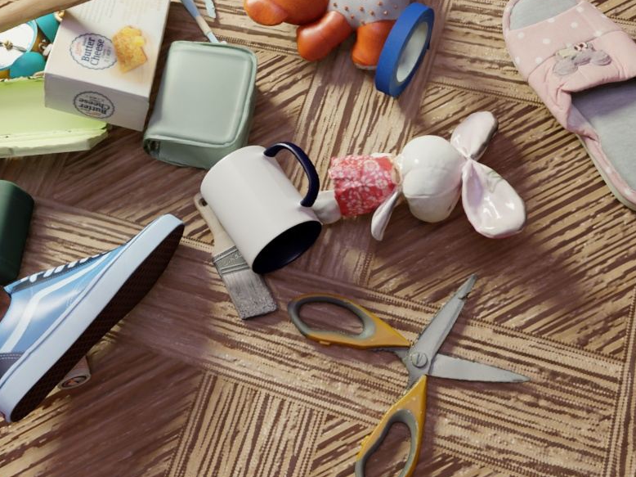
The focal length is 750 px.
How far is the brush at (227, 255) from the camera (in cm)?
74.5
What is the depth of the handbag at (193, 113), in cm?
78.6
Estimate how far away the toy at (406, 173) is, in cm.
70.8
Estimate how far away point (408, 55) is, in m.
0.749
